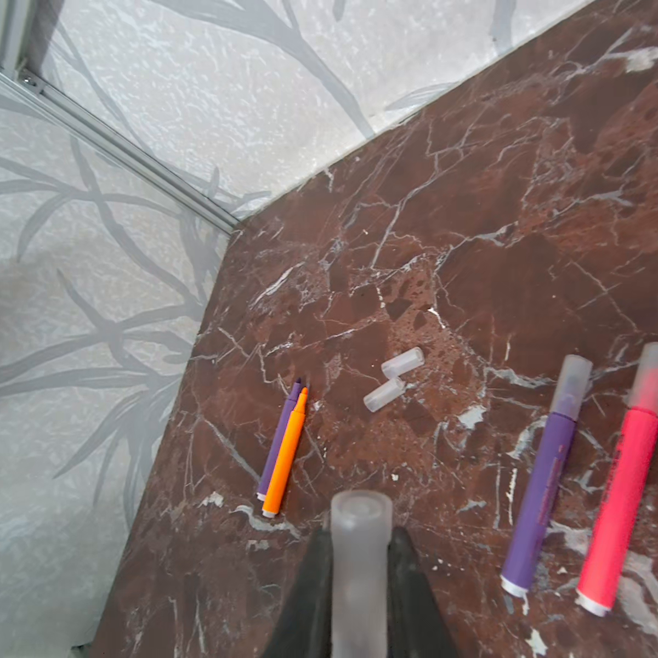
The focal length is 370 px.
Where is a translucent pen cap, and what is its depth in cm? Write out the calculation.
Location: (574, 373)
Edge pixels: (562, 415), (581, 356)
Apparent size = √((581 - 562)² + (415 - 356)²) = 62 px
Actual size ≈ 3.6 cm
Depth = focal length × actual size / apparent size = 370 × 3.6 / 62 = 21.5 cm
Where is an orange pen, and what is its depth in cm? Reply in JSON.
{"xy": [278, 481], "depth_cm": 37.3}
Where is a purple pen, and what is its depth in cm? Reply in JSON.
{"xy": [534, 512], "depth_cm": 21.5}
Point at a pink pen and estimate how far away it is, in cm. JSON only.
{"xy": [604, 565], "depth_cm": 18.6}
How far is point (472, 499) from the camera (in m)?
0.25
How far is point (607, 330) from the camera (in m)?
0.24
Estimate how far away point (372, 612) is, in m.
0.09
